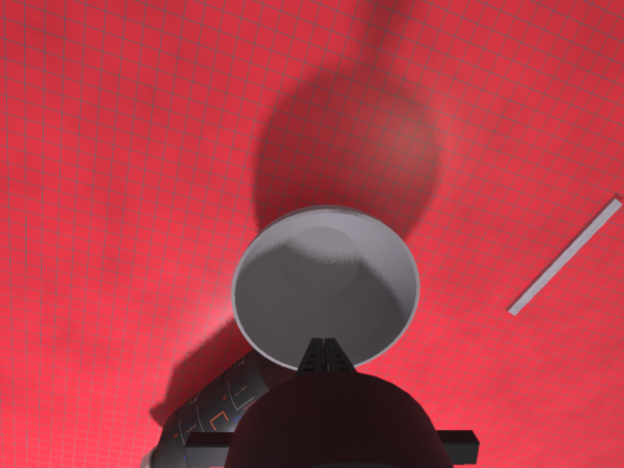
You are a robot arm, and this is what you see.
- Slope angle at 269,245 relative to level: 52 degrees
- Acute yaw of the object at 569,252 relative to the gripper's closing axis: 59 degrees
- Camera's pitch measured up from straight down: 21 degrees
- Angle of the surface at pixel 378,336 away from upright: 10 degrees
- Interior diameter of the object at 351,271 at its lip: 4.9 inches
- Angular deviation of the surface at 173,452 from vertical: 56 degrees
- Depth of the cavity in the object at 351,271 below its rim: 2.2 inches
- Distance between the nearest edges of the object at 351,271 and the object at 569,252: 5.1 inches
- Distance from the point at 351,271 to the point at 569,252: 7.6 inches
